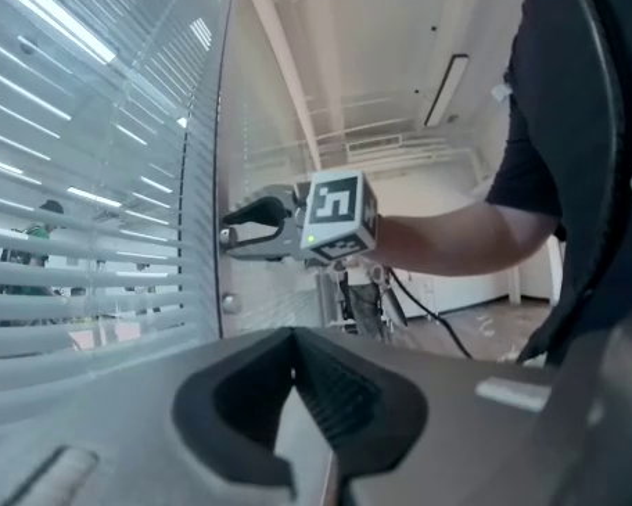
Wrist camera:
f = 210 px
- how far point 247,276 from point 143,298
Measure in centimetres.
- Around 21.3 cm, point to point.
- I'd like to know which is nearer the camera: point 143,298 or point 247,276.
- That's point 143,298.
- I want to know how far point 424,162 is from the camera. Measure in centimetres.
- About 317.7 cm.
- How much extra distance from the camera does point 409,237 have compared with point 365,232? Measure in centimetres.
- About 9.3 cm.
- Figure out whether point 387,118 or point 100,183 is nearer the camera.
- Point 100,183 is the nearer one.
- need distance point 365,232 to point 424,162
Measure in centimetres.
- roughly 375.9 cm
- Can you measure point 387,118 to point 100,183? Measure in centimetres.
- Close to 357.4 cm.
